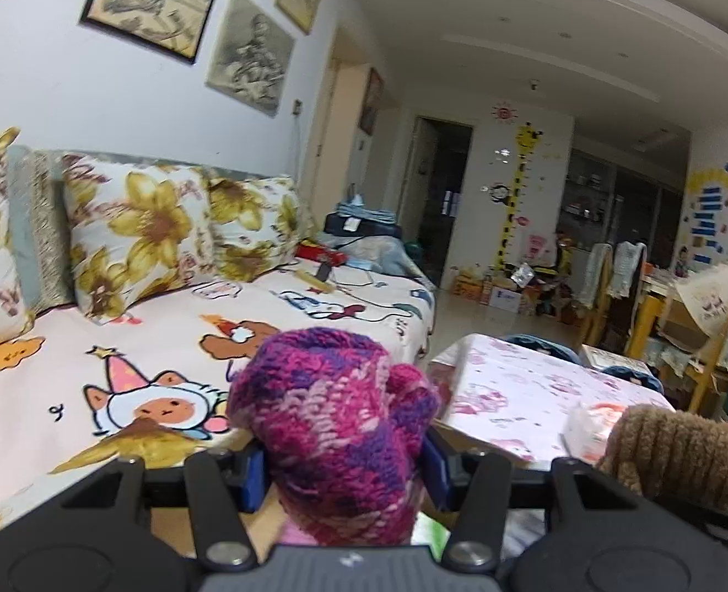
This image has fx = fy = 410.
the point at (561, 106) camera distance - 348 cm.
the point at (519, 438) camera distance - 52 cm.
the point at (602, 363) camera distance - 106 cm.
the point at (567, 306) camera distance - 397 cm.
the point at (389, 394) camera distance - 14 cm.
